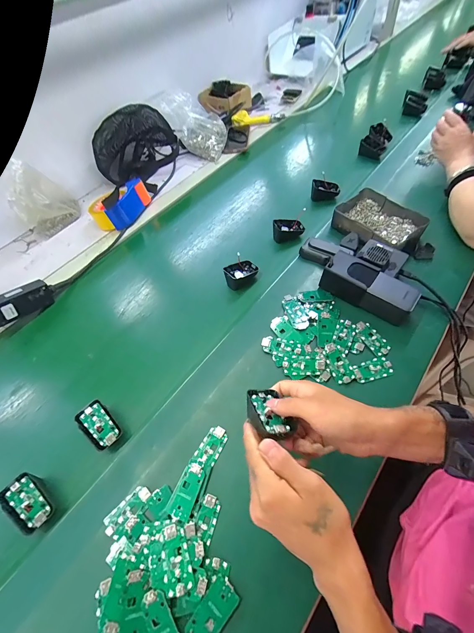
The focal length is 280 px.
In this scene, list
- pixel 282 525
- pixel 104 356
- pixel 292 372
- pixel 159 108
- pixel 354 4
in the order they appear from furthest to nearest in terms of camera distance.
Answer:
pixel 354 4 > pixel 159 108 > pixel 104 356 > pixel 292 372 > pixel 282 525

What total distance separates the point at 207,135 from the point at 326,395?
86.3 centimetres

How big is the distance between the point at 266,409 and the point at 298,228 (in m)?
0.44

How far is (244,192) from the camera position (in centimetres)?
78.1

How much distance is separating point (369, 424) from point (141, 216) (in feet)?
2.39

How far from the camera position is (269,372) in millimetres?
464

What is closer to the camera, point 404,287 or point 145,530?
point 145,530

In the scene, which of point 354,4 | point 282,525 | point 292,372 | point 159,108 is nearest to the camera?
point 282,525

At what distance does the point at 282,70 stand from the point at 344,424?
148.1 cm

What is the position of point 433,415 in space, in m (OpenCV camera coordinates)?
(0.210, 0.106, 0.304)

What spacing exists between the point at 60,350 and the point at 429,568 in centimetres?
77.2

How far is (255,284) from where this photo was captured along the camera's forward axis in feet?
1.93

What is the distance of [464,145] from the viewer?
0.63m

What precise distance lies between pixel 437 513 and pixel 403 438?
7.87 inches

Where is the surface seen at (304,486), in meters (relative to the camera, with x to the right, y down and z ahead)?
(0.062, 0.157, 0.262)

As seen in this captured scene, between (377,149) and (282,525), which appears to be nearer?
(282,525)

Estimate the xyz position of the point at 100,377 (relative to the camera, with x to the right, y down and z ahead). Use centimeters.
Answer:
(-34.4, 15.3, 71.6)

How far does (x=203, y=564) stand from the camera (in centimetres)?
33.3

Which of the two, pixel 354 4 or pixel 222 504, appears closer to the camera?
pixel 222 504

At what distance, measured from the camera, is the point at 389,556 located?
1.369 ft

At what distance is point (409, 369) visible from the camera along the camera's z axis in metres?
0.45

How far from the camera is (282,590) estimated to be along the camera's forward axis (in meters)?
0.32

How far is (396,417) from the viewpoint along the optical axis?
0.30 meters
